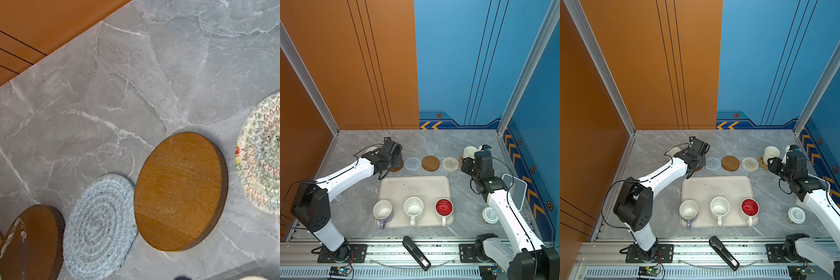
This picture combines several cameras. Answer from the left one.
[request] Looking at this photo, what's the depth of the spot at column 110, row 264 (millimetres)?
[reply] ~413 millimetres
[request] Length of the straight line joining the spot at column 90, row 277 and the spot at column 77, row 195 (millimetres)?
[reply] ~101 millimetres
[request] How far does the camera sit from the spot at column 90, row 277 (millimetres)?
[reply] ~427 millimetres
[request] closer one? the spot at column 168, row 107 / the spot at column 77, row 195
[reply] the spot at column 168, row 107
